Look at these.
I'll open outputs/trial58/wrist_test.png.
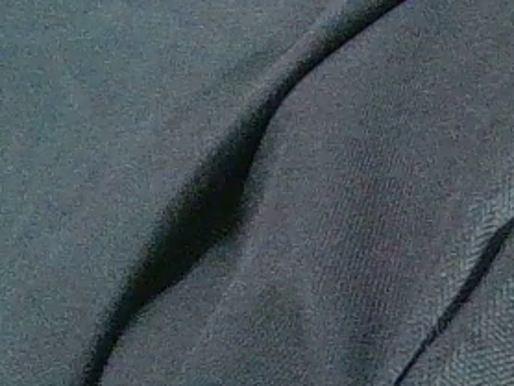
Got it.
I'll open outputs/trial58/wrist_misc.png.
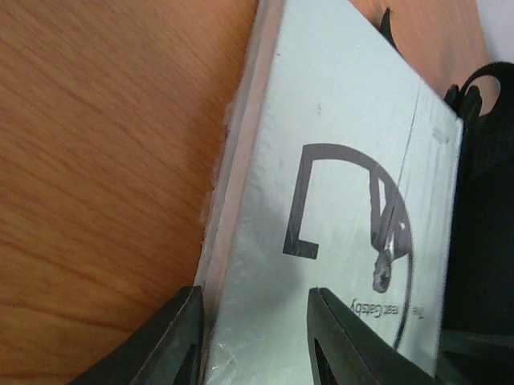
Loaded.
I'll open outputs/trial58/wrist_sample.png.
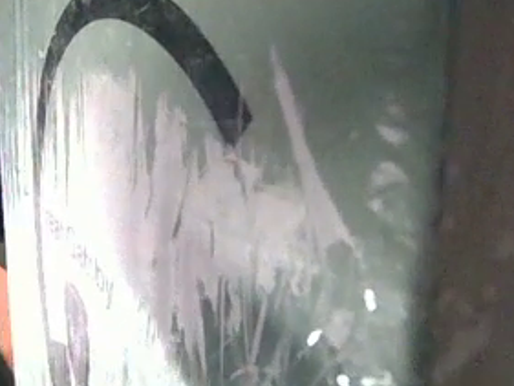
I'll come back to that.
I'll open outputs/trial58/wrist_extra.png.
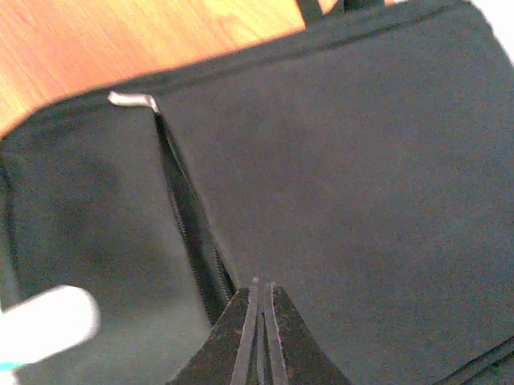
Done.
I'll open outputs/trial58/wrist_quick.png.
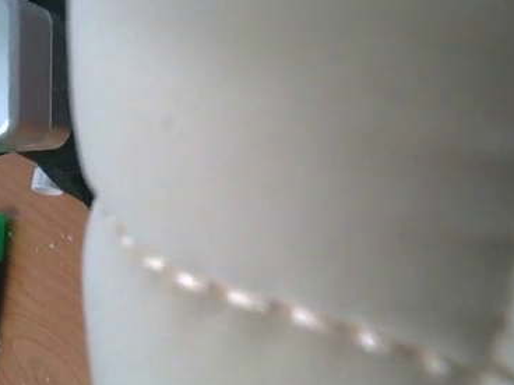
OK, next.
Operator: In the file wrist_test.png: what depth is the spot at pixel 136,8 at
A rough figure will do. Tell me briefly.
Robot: I'd say 0.31m.
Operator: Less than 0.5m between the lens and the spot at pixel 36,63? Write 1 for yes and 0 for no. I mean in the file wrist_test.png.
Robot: 1
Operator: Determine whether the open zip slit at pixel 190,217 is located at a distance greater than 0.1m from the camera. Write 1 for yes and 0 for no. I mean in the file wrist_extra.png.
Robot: 1
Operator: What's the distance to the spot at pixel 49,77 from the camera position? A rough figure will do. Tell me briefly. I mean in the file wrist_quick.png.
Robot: The spot at pixel 49,77 sits about 0.16m away.
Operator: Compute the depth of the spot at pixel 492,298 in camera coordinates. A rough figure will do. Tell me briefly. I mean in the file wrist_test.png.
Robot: Around 0.09m.
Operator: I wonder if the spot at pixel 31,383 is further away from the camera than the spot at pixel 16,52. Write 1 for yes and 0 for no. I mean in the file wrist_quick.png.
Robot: 1
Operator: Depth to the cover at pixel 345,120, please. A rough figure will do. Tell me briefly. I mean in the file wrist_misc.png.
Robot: It's about 0.12m away.
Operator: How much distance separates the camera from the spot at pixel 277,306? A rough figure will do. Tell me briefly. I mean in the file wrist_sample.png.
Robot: About 0.07m from the camera.
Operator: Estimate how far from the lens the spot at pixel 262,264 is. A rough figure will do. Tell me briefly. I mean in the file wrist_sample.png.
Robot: Looks like 0.07m.
